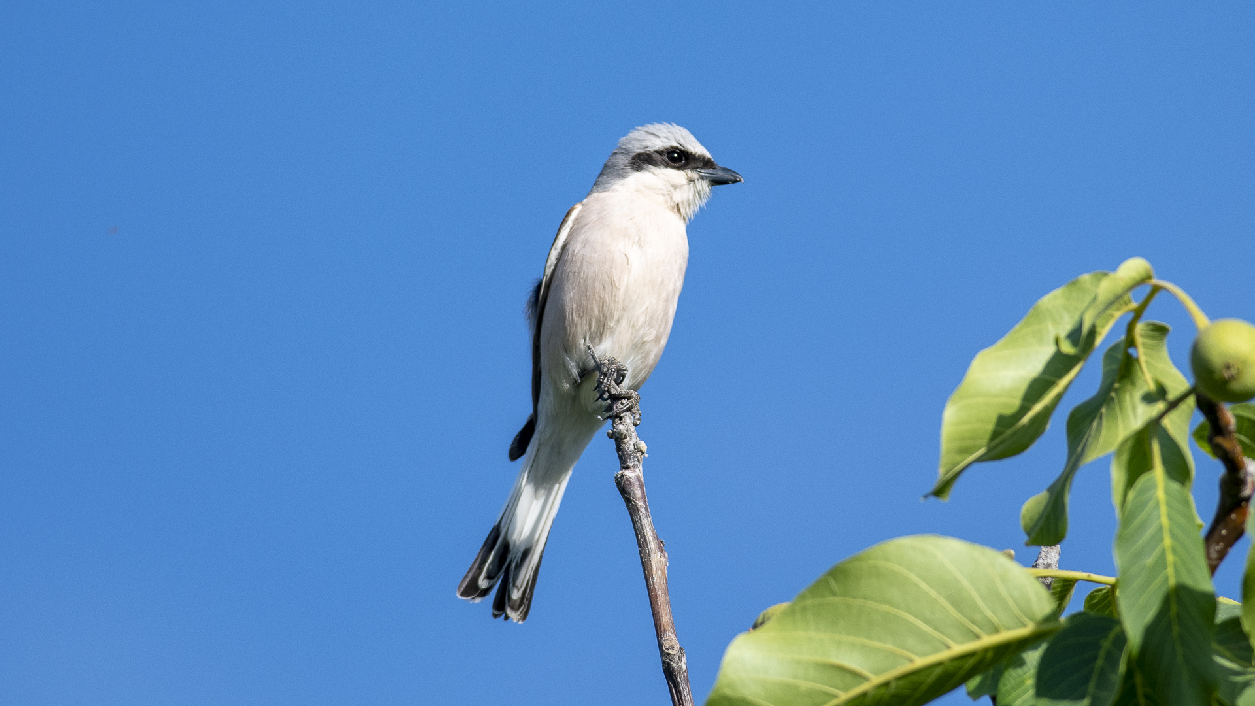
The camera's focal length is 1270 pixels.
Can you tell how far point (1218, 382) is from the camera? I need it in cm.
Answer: Approximately 38.5cm.
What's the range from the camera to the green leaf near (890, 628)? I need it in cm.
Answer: Approximately 39.6cm.
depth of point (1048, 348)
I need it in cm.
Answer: Approximately 41.4cm.
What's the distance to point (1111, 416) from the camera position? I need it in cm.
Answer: Approximately 41.2cm.
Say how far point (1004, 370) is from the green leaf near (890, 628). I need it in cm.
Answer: Approximately 9.1cm.
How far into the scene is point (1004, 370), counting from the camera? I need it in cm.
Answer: Approximately 41.3cm.
